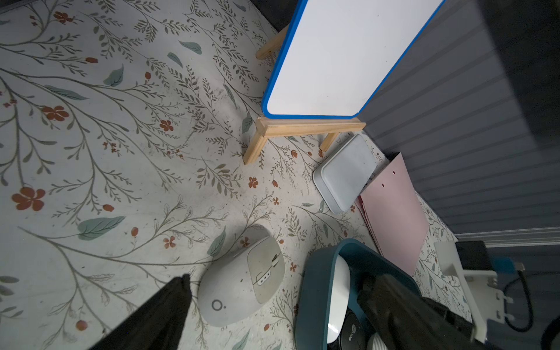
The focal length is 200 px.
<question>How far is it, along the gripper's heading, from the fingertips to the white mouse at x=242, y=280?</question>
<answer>7.2 centimetres.</answer>
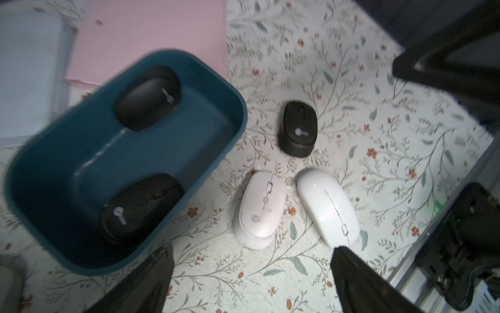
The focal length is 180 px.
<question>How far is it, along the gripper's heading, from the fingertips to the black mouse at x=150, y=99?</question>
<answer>18.3 centimetres.</answer>
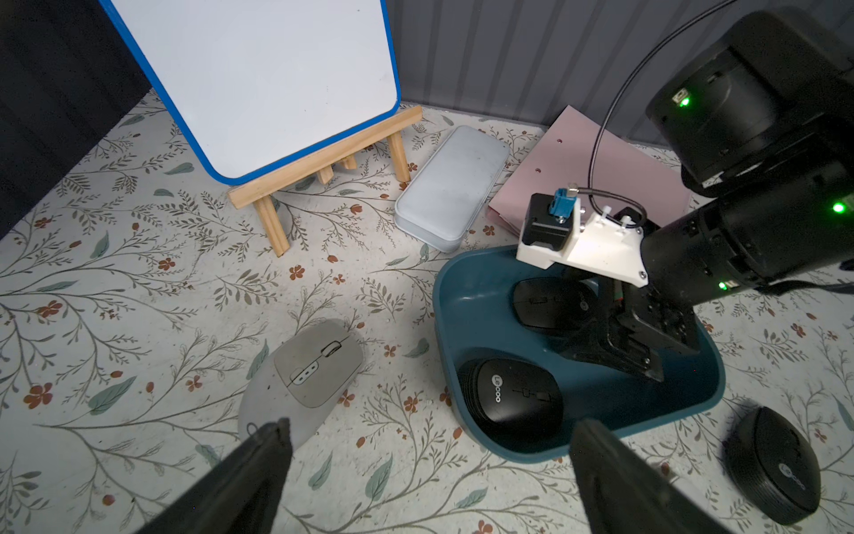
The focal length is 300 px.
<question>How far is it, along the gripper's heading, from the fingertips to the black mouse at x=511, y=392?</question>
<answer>11.9 centimetres.</answer>
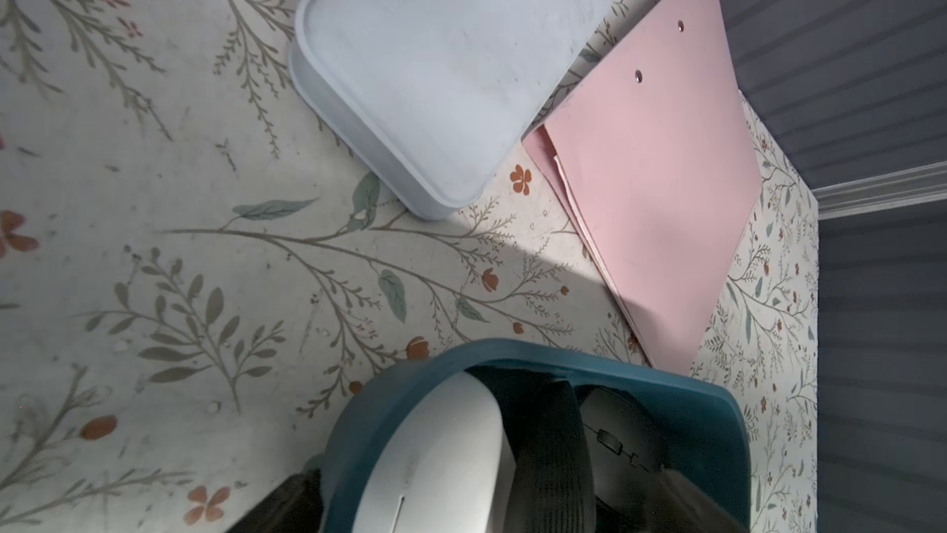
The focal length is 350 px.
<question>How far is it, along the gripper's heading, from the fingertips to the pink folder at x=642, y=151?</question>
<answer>20.4 centimetres.</answer>
